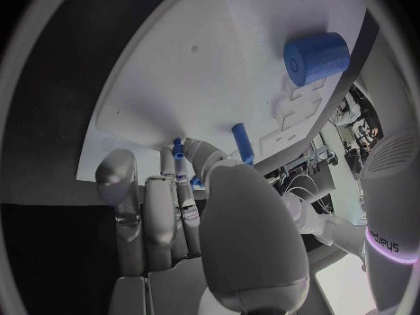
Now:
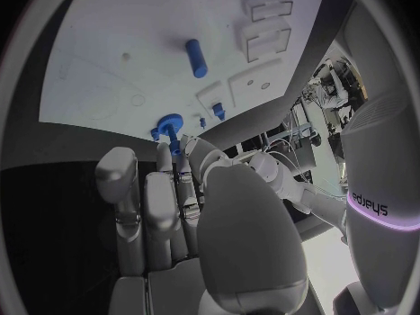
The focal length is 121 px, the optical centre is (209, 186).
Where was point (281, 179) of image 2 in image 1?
[304, 216]
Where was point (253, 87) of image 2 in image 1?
[280, 141]
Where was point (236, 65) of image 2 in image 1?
[268, 128]
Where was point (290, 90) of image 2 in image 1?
[311, 132]
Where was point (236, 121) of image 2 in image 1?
[261, 164]
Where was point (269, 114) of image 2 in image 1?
[290, 153]
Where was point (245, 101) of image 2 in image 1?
[271, 150]
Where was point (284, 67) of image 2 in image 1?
[309, 120]
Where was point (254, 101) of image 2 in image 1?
[280, 148]
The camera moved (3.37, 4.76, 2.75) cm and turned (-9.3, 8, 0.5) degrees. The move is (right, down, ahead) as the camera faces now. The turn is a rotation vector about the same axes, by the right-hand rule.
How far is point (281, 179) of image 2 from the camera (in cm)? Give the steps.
In image 1: (304, 216)
Lens distortion: too large to triangulate
Depth: about 41.9 cm
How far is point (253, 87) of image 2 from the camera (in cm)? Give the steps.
In image 1: (280, 141)
Lens distortion: too large to triangulate
Depth: about 22.1 cm
